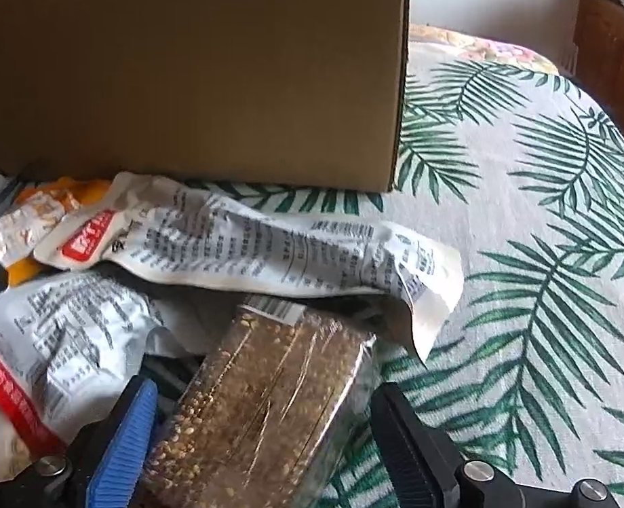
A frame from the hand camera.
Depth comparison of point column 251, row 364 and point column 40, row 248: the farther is point column 40, row 248.
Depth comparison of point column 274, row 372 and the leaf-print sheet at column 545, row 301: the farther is the leaf-print sheet at column 545, row 301.
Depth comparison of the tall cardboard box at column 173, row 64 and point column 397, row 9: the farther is the tall cardboard box at column 173, row 64.
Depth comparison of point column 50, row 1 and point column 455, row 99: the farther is point column 455, row 99.
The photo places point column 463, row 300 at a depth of 6 inches.
